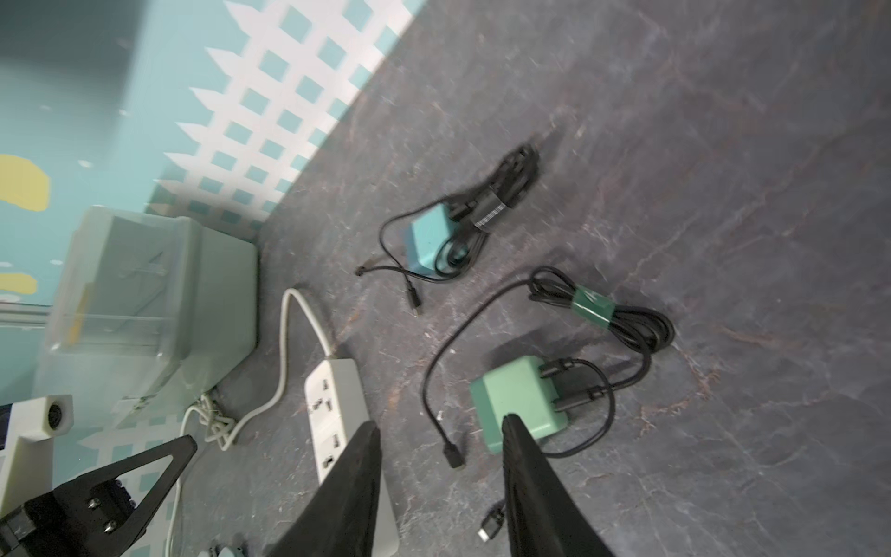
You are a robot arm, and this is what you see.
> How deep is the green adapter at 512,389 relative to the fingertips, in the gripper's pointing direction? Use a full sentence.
Looking down the gripper's axis, the fingertips are behind the green adapter at 512,389 by 2.9 in.
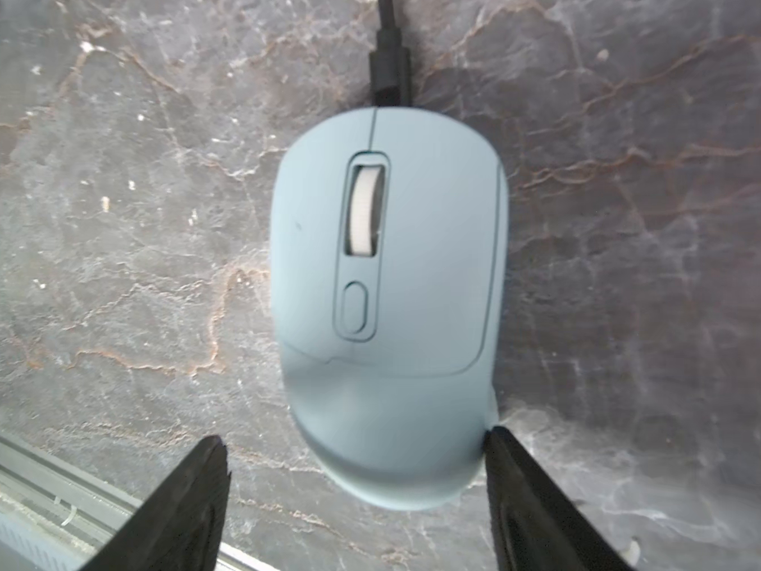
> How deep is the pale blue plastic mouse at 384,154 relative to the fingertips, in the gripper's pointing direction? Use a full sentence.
Looking down the gripper's axis, the fingertips are behind the pale blue plastic mouse at 384,154 by 0.9 in.
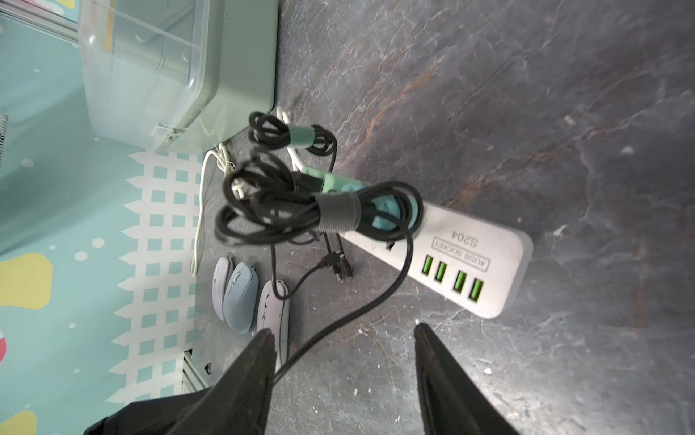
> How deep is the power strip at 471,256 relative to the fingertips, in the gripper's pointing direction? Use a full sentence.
Looking down the gripper's axis, the fingertips are behind the power strip at 471,256 by 2.3 in.
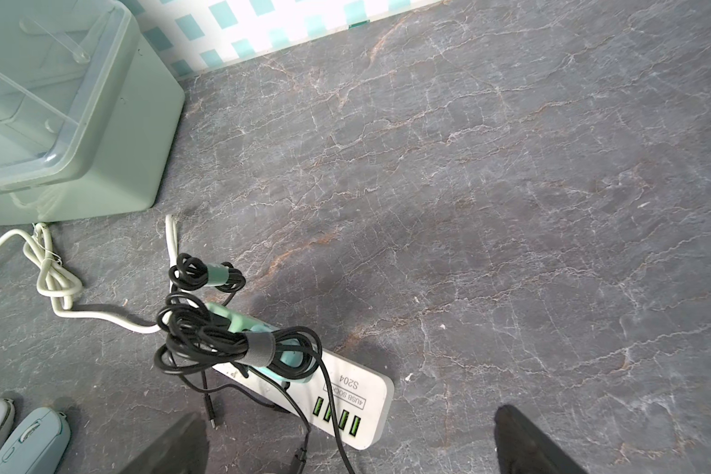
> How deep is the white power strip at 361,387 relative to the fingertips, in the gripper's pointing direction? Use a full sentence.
Looking down the gripper's axis, the fingertips are behind the white power strip at 361,387 by 4.1 in.
